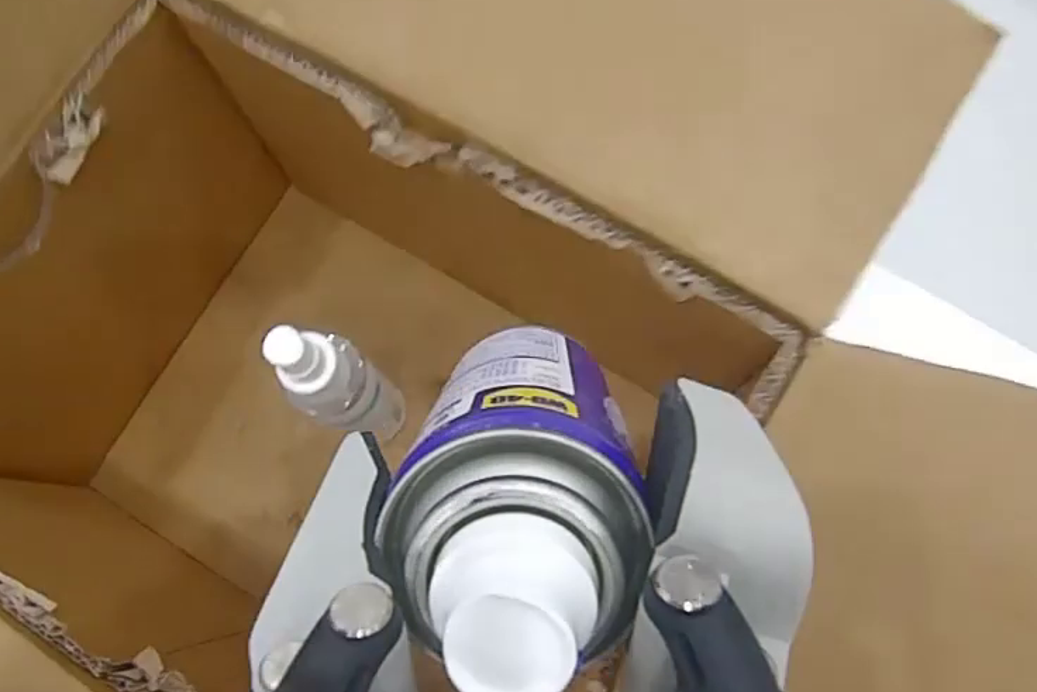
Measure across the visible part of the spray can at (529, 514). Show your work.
Physical span ≈ 3.8 cm
Opposite edges: (387, 571), (638, 472)
Span in the image = √((638 - 387)² + (571 - 472)²) = 270 px
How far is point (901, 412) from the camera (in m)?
0.210
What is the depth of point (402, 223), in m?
0.359
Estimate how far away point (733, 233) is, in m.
0.239
